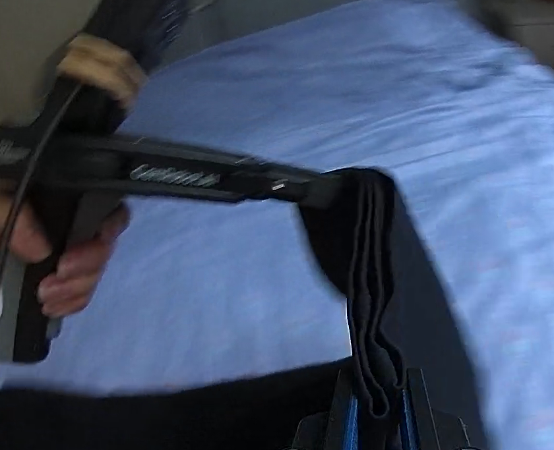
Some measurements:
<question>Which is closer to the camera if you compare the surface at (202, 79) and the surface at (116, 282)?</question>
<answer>the surface at (116, 282)</answer>
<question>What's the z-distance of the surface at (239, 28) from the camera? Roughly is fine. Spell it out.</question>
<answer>one thousand two hundred eighty-six millimetres</answer>
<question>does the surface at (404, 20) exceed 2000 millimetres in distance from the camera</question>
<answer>no</answer>
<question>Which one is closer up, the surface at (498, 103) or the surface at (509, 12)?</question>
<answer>the surface at (498, 103)</answer>
